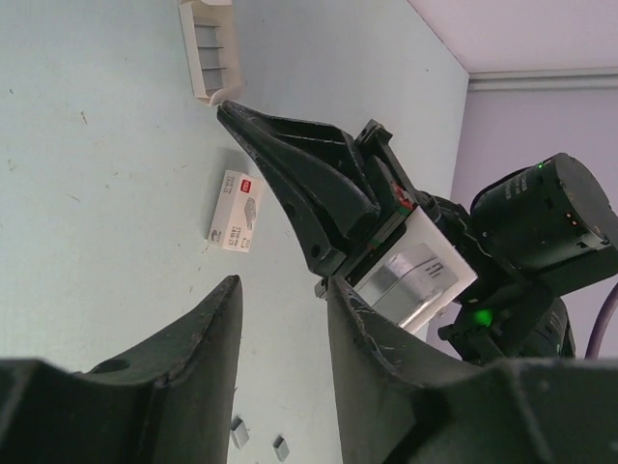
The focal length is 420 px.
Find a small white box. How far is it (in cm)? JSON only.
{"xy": [241, 188], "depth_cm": 28.9}
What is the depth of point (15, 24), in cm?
18.0
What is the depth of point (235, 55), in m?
0.282
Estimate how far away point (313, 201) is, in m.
0.234
